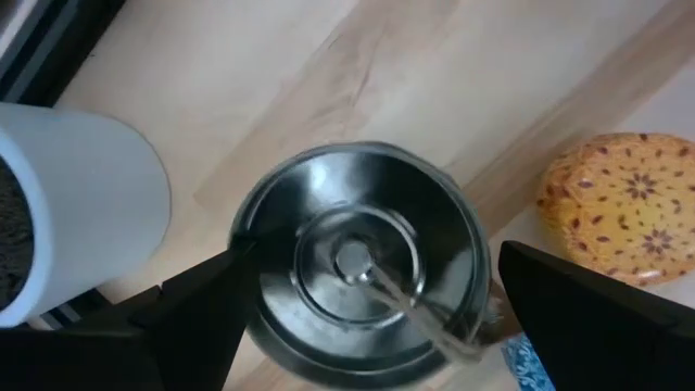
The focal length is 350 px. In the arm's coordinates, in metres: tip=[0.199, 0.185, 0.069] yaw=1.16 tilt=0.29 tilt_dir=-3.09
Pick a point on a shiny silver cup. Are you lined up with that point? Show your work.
Shiny silver cup: pixel (359, 261)
Spot straight below the gripper: (382, 261)
Error right in the image ≈ -0.006 m
Error up in the image ≈ 0.003 m
Image right, in the arm's axes = (cos(yaw), sin(yaw)) = (cos(1.16), sin(1.16)) = (0.399, 0.917)
Image up, in the arm's axes = (-sin(yaw), cos(yaw)) = (-0.917, 0.399)
Move = error right · image right + error up · image up = -0.006 · (0.399, 0.917) + 0.003 · (-0.917, 0.399) = (-0.005, -0.004) m
Goal = tip + move = (0.199, 0.185) + (-0.005, -0.004) = (0.194, 0.181) m
Distance to move = √((-0.005)² + (-0.004)²) = 0.006 m
Lined up (within 0.02 m)? 0.006 < 0.02, so yes
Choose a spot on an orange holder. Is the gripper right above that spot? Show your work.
Orange holder: pixel (624, 207)
Spot straight below the gripper: (382, 261)
Error right in the image ≈ 0.091 m
Error up in the image ≈ 0.012 m
Image right, in the arm's axes = (cos(yaw), sin(yaw)) = (cos(1.16), sin(1.16)) = (0.399, 0.917)
Image up, in the arm's axes = (-sin(yaw), cos(yaw)) = (-0.917, 0.399)
Move = error right · image right + error up · image up = 0.091 · (0.399, 0.917) + 0.012 · (-0.917, 0.399) = (0.025, 0.088) m
Goal = tip + move = (0.199, 0.185) + (0.025, 0.088) = (0.224, 0.273) m
Distance to move = √(0.025² + 0.088²) = 0.091 m
Lined up (within 0.02 m)? 0.091 ≥ 0.02, so no
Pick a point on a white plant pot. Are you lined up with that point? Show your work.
White plant pot: pixel (76, 217)
Spot straight below the gripper: (382, 261)
Error right in the image ≈ -0.117 m
Error up in the image ≈ 0.010 m
Image right, in the arm's axes = (cos(yaw), sin(yaw)) = (cos(1.16), sin(1.16)) = (0.399, 0.917)
Image up, in the arm's axes = (-sin(yaw), cos(yaw)) = (-0.917, 0.399)
Move = error right · image right + error up · image up = -0.117 · (0.399, 0.917) + 0.010 · (-0.917, 0.399) = (-0.056, -0.103) m
Goal = tip + move = (0.199, 0.185) + (-0.056, -0.103) = (0.143, 0.082) m
Distance to move = √((-0.056)² + (-0.103)²) = 0.117 m
Lined up (within 0.02 m)? 0.117 ≥ 0.02, so no
